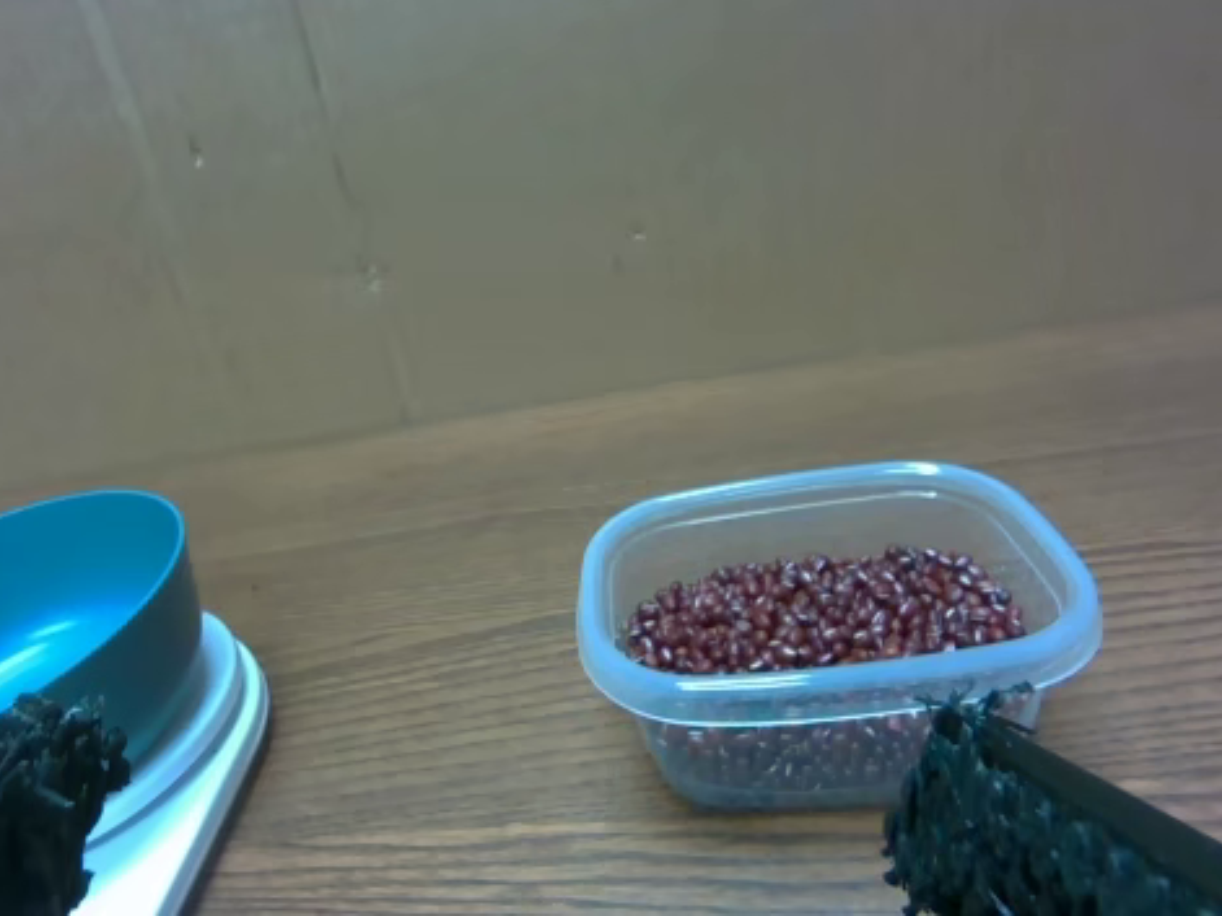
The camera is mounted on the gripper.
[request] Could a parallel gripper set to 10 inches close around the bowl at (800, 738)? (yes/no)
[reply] Yes.
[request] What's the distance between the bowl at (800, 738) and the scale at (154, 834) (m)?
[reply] roughly 0.231 metres
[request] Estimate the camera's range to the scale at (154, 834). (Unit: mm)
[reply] Roughly 306 millimetres from the viewpoint.
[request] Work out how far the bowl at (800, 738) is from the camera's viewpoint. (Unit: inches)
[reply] Estimated at 9.9 inches.
